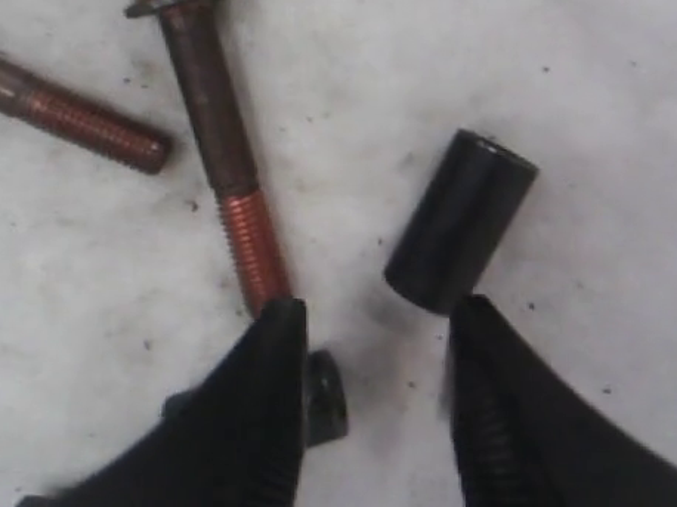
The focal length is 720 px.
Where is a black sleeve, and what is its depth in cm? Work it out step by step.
Position in the image: (460, 223)
Edges: (414, 304), (501, 146)
Span in the image = √((501 − 414)² + (304 − 146)²) = 180 px
Physical span ≈ 3.4 cm
Depth = focal length × physical span ÷ span in the image = 720 × 3.4 ÷ 180 = 13.6 cm
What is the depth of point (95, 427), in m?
0.15
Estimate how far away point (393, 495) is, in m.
0.16
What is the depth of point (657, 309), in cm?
15.4
